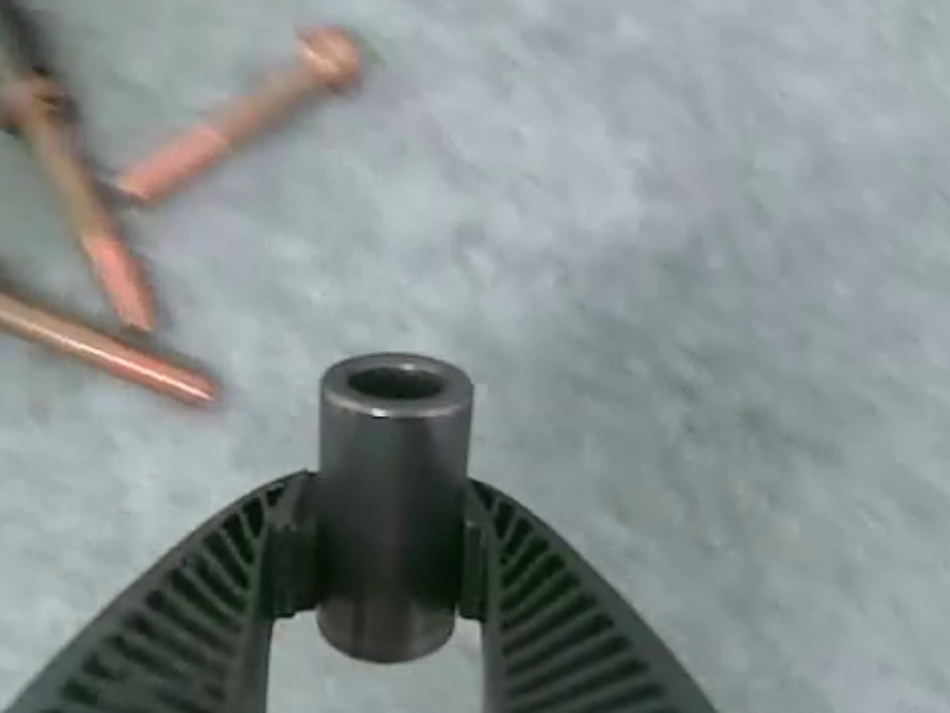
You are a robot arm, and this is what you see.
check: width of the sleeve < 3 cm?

yes

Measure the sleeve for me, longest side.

4.2 cm

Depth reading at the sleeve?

11.5 cm

